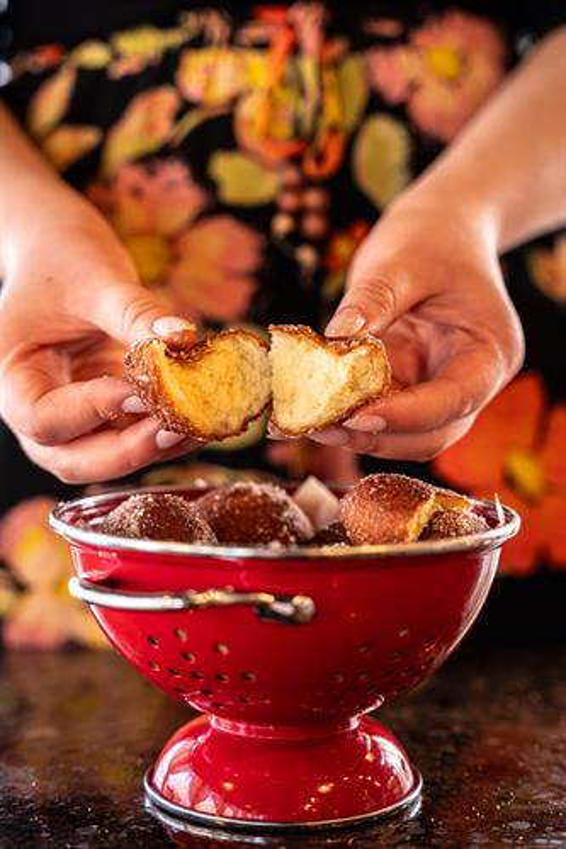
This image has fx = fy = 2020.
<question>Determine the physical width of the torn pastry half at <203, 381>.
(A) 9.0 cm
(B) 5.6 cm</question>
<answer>B</answer>
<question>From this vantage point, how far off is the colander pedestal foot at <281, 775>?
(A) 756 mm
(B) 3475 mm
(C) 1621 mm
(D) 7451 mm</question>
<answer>A</answer>
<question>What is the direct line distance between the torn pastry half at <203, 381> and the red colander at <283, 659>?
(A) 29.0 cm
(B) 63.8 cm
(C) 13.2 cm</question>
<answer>C</answer>
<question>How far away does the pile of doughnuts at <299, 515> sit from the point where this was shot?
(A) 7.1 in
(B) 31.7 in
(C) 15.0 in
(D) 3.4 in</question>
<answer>B</answer>
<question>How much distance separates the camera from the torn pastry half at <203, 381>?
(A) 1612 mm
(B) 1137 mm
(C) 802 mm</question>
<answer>C</answer>
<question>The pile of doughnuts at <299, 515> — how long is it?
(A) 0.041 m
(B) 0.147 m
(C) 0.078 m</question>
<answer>B</answer>
